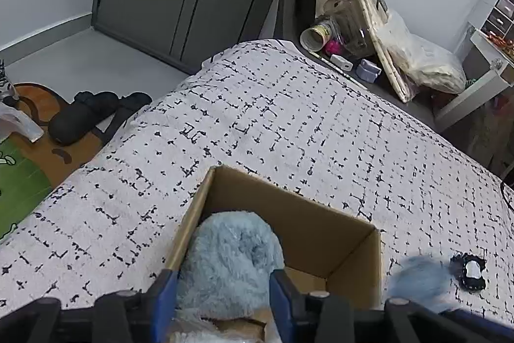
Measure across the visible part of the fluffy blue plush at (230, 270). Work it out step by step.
Real size ≈ 8.6 cm
Edge pixels: (213, 317), (252, 212)
Size in pixels = sqrt((252 - 213)^2 + (317 - 212)^2) = 112 px
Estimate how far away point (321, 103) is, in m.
0.595
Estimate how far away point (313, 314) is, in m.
0.103
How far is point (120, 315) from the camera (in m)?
0.087
